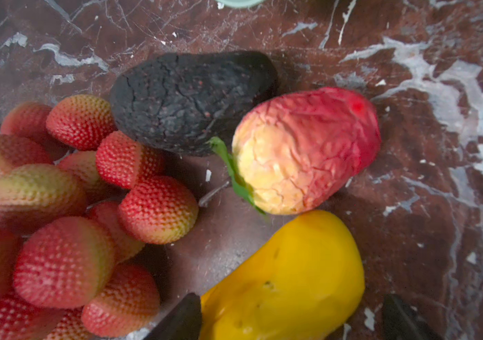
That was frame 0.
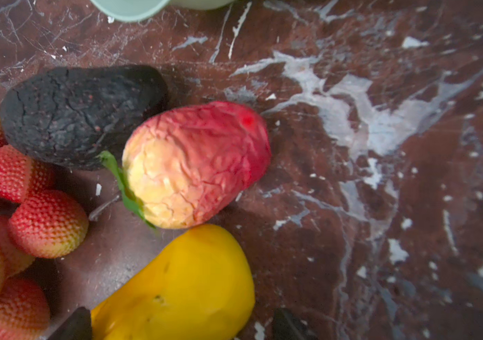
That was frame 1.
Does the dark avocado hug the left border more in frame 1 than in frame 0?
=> yes
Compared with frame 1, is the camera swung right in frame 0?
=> no
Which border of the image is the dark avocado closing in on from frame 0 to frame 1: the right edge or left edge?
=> left edge
